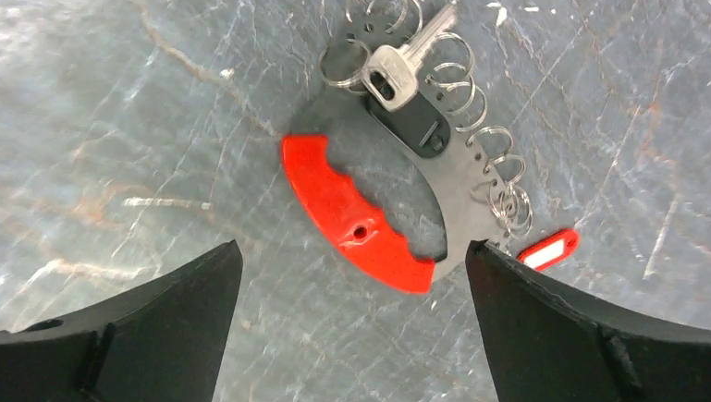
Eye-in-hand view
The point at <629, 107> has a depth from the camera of 23.4 centimetres.
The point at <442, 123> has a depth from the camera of 18.7 centimetres.
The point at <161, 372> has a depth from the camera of 8.9 centimetres.
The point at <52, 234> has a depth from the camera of 15.7 centimetres.
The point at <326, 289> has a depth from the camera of 20.9 centimetres.
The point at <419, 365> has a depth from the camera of 25.2 centimetres.
